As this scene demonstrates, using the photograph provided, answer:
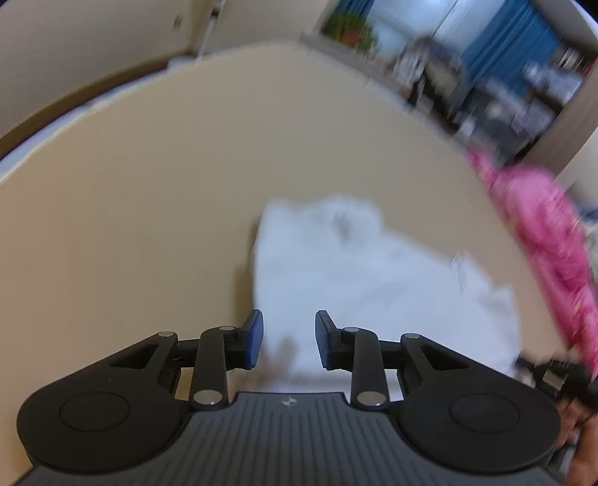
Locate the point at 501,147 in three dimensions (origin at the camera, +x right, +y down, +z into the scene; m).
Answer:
(1.676, -0.793, 1.620)

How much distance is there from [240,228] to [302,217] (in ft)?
0.193

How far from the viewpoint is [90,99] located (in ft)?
3.307

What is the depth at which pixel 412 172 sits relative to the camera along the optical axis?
1.936 feet

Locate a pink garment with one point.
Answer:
(545, 232)

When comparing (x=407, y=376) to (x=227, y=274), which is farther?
(x=227, y=274)

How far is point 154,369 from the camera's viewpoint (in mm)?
68

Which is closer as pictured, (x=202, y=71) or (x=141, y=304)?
(x=141, y=304)

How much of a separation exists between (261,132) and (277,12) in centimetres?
169.0

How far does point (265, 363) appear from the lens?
0.542ft

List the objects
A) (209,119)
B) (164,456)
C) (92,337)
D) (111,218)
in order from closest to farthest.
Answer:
1. (164,456)
2. (92,337)
3. (111,218)
4. (209,119)

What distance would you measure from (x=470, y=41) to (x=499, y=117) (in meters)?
0.938

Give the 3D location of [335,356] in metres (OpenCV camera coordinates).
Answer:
(0.017, 0.042, 0.100)

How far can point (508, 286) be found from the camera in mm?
527

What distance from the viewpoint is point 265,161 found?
340mm

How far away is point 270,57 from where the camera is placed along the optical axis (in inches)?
27.91

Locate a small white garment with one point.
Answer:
(358,283)

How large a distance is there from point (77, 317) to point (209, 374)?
0.465 ft

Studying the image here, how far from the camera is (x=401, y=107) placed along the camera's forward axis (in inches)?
45.68

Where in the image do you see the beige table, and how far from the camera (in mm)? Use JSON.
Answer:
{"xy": [149, 209], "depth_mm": 222}
